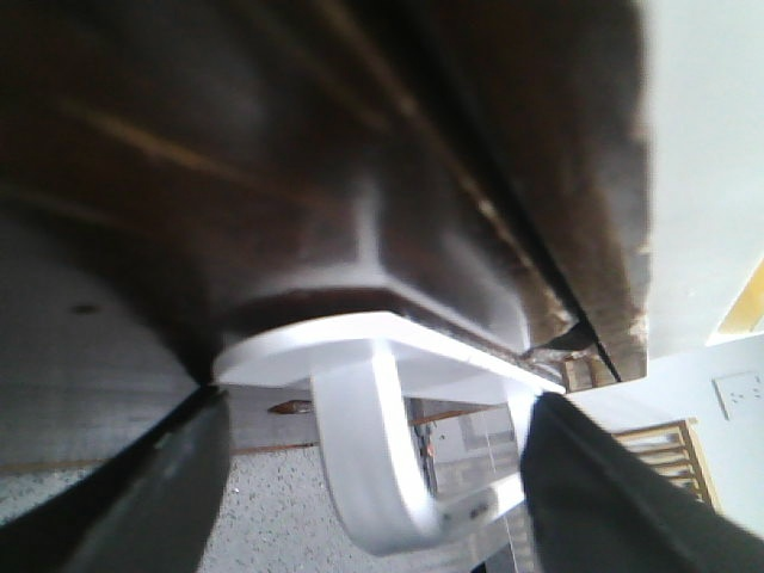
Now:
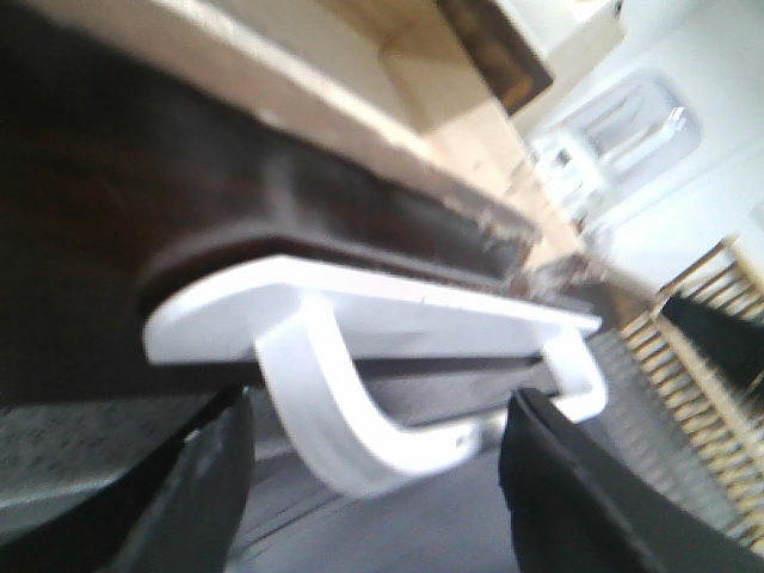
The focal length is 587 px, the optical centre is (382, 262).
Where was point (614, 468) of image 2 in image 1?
on the gripper
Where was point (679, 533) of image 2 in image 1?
on the gripper
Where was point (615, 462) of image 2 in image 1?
on the gripper
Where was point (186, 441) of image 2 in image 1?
on the gripper
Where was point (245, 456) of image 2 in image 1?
on the gripper
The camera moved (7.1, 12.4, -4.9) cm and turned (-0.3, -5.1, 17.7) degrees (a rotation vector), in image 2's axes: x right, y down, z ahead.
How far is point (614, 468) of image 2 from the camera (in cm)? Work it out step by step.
Same point in image 1: it moves with the camera, so can't triangulate
Depth by eye ≈ 8.6 cm
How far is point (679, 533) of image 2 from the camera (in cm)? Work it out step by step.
Same point in image 1: it moves with the camera, so can't triangulate
Depth by eye ≈ 7.0 cm
